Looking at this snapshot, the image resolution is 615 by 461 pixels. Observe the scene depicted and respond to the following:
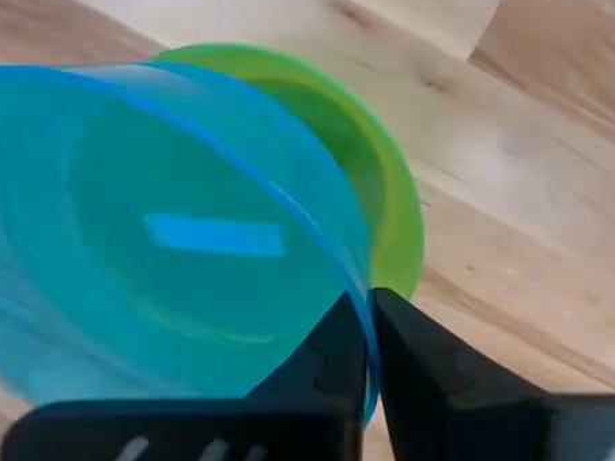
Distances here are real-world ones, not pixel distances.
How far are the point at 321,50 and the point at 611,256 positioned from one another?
0.136 metres

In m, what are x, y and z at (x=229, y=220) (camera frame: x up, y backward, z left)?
(0.003, -0.123, 0.021)

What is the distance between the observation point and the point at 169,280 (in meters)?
0.133

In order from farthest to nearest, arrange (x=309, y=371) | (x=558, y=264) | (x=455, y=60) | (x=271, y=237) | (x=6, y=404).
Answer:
(x=6, y=404) → (x=558, y=264) → (x=455, y=60) → (x=271, y=237) → (x=309, y=371)

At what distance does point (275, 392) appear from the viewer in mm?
60

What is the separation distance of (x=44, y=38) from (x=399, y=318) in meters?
0.182

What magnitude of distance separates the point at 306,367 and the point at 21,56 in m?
0.192

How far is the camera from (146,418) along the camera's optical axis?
0.115ft

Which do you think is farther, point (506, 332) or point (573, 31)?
point (506, 332)

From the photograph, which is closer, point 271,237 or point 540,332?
point 271,237

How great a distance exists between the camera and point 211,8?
6.32 inches

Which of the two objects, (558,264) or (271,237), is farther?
(558,264)

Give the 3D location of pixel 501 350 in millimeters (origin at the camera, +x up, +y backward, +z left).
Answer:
(-54, -194, -88)

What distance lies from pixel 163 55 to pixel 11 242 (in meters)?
0.092

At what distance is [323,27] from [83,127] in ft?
0.288

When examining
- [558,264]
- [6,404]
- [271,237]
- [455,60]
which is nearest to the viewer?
[271,237]

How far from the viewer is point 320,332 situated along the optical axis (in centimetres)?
7.9

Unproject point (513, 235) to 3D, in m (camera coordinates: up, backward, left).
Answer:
(-0.002, -0.171, -0.082)

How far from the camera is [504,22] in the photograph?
14.1cm

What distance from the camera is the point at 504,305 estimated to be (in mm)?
184

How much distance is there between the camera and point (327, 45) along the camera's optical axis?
0.157m

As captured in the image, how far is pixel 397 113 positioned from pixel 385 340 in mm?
101

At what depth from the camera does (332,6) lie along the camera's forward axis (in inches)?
5.95
